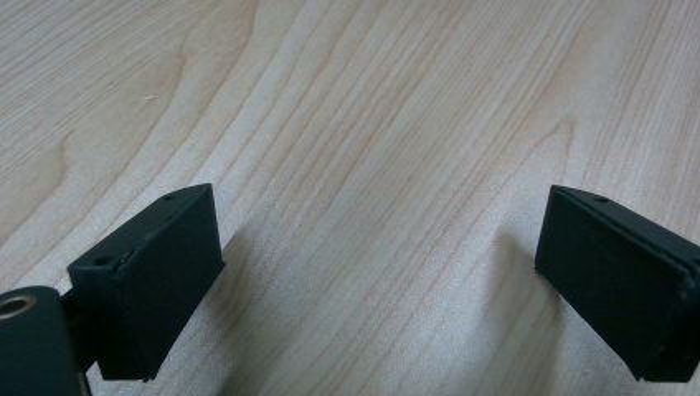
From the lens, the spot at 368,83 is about 12.7 cm away.
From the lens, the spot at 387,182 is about 11.0 cm away.
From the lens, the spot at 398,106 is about 12.3 cm away.
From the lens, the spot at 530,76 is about 12.8 cm away.
